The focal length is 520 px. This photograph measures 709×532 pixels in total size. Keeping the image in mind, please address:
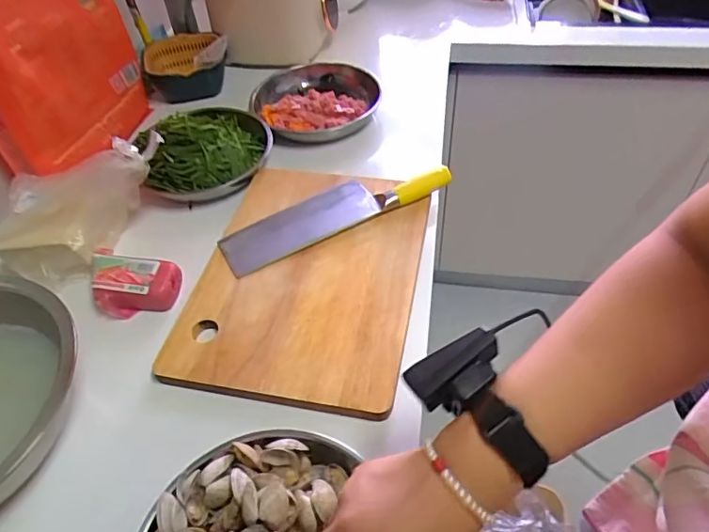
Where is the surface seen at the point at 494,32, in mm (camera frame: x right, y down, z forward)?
(360, -603, 1352)

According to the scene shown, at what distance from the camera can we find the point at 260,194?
74.9 centimetres

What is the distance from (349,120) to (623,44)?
65.5 centimetres

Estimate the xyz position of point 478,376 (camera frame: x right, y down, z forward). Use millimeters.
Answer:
(84, 75, 356)

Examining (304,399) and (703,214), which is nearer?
(703,214)

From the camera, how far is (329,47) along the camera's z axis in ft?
4.04

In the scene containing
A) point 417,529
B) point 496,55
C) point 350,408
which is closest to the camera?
point 417,529

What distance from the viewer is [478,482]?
0.33m

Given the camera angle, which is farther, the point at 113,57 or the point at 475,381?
the point at 113,57

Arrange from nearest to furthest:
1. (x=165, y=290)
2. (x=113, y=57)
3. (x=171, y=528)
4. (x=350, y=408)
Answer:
(x=171, y=528)
(x=350, y=408)
(x=165, y=290)
(x=113, y=57)

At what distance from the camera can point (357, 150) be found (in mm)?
980

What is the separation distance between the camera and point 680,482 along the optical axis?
320mm

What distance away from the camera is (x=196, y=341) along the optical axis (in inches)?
22.59

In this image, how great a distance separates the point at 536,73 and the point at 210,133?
72.8 centimetres

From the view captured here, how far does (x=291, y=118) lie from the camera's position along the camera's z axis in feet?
2.82

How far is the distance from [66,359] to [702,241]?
22.19 inches

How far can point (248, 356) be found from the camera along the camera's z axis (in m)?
0.55

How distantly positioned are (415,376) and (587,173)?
1.14 m

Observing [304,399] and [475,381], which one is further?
[304,399]

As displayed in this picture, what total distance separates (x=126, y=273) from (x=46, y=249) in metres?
0.11

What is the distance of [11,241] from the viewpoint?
63.4 cm

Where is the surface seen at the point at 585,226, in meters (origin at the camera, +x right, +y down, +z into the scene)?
(0.648, -0.112, 1.470)

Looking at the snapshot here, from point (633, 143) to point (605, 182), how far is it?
12.9 centimetres
